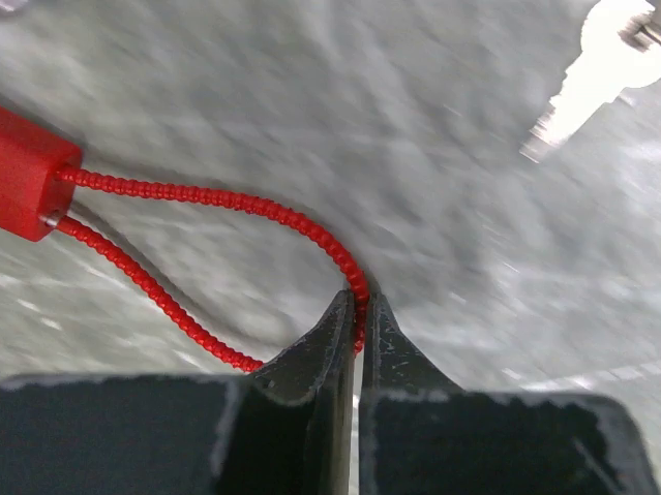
Relative to the jaws, the side-to-side position of the key near (616, 66) is 6.6 centimetres right.
For the fingertips to be even with the key near (616, 66), the arm must advance 2.9 centimetres.
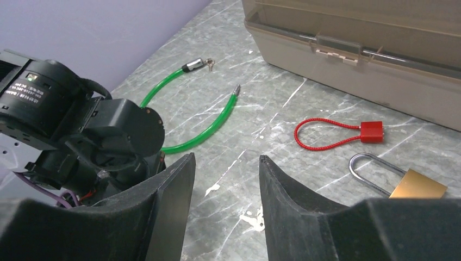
Relative to the jaws, the side-to-side position of the brass padlock is 24.9 centimetres right.
For the fingertips to be even with the brass padlock, the arm must advance 6.1 centimetres.
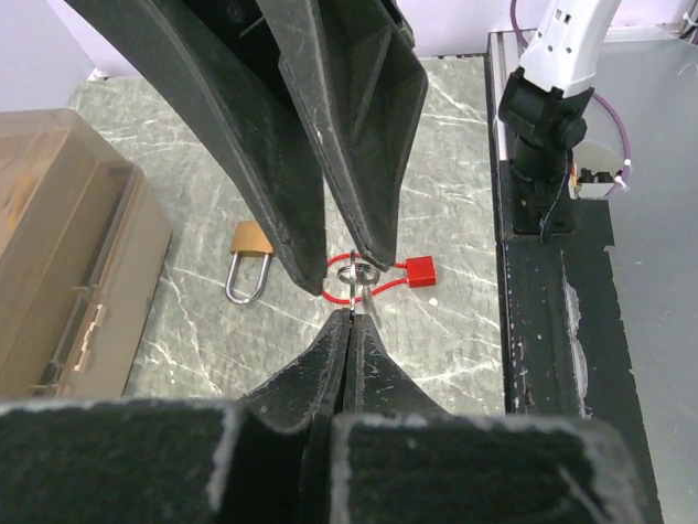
Relative to the jaws, the side-to-side position of the brown translucent toolbox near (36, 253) is 30.2 centimetres left.
For the fingertips to be even with the brown translucent toolbox, the arm must advance 19.6 centimetres.
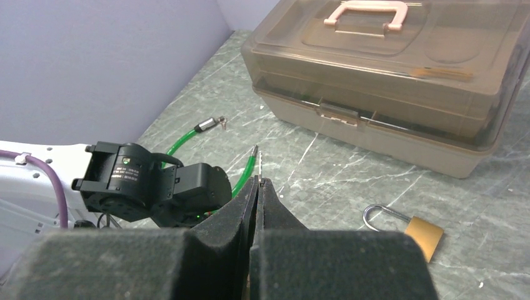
Relative to the jaws, the side-to-side position of the brown translucent toolbox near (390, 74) is 16.3 centimetres right.
For the fingertips to be even with the brown translucent toolbox, the arm must advance 22.1 centimetres.
